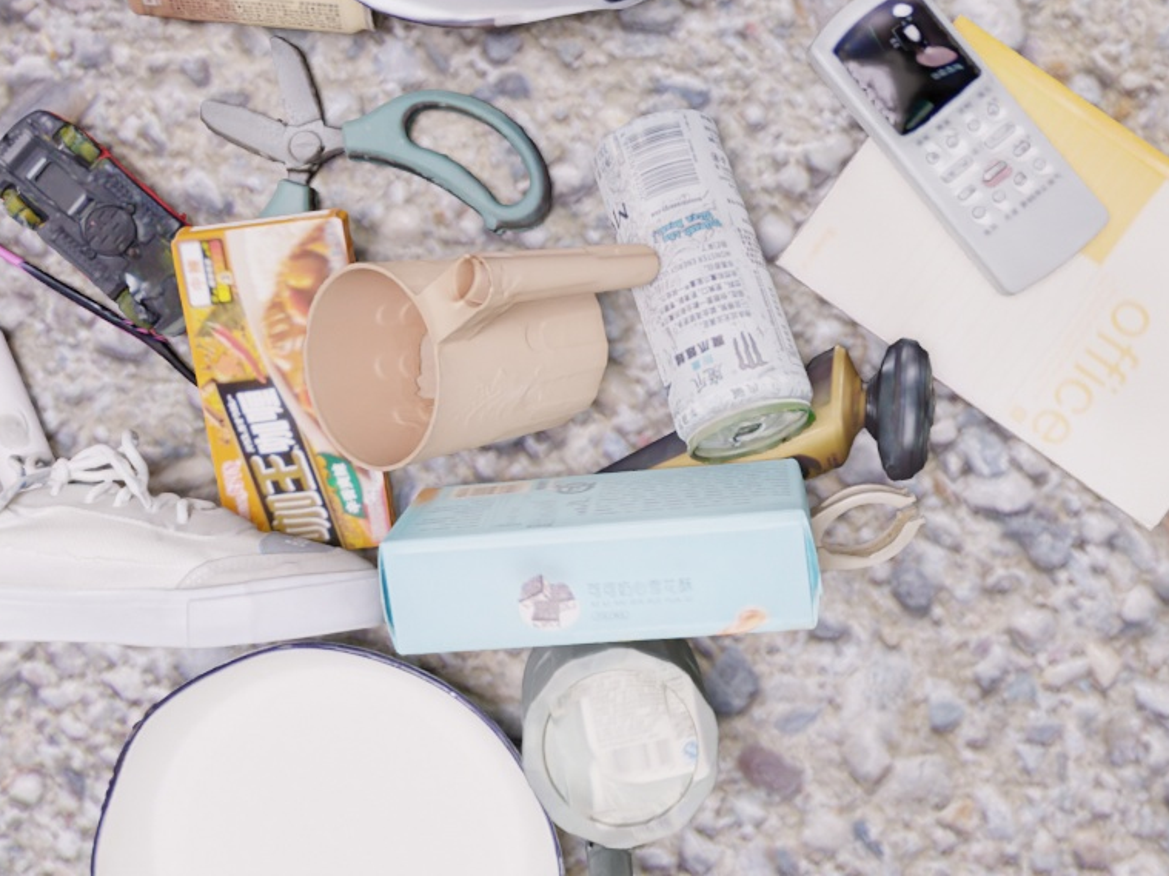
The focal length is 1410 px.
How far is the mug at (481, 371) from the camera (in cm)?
58.4
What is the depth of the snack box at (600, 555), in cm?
58.6
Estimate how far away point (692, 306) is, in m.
0.576
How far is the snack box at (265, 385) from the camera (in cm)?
63.2
